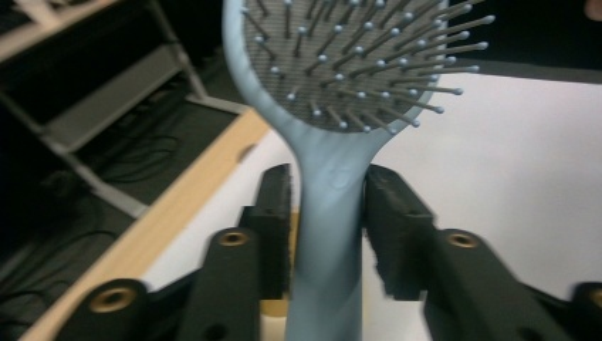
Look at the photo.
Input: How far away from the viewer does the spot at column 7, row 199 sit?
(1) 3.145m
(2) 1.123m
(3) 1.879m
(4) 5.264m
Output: 2
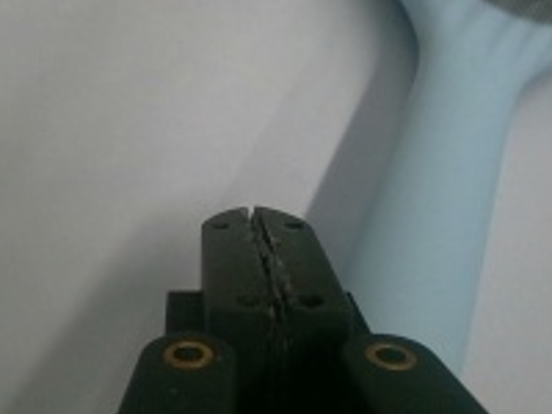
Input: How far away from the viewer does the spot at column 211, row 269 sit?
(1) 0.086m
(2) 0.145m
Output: 1
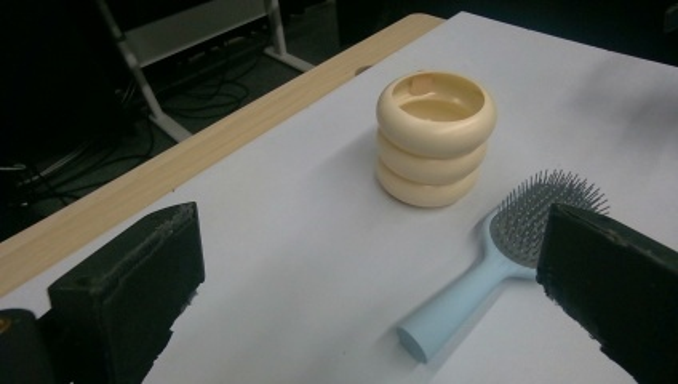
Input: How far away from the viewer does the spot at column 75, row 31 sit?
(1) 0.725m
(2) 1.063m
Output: 2
